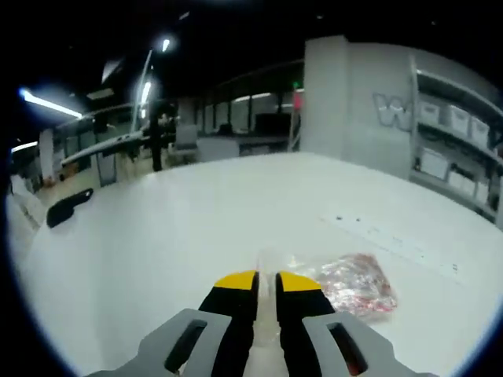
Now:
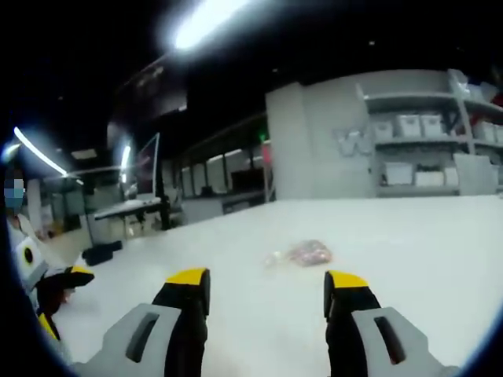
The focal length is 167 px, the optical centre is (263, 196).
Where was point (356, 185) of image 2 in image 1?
[386, 159]
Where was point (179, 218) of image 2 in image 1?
[195, 155]
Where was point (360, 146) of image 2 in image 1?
[400, 120]
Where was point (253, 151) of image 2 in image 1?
[283, 96]
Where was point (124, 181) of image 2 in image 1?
[143, 117]
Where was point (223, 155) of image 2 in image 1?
[250, 97]
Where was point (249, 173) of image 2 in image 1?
[275, 117]
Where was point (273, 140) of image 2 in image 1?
[307, 89]
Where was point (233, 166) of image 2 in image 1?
[258, 109]
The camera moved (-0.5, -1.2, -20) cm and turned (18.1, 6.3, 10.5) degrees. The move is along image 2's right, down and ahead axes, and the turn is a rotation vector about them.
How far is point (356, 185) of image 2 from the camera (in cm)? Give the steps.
Same point in image 1: (386, 159)
Lens distortion: too large to triangulate
Depth by eye ≈ 231.9 cm
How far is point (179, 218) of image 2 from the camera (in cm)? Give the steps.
Same point in image 1: (195, 155)
Lens distortion: too large to triangulate
Depth by eye ≈ 277.8 cm
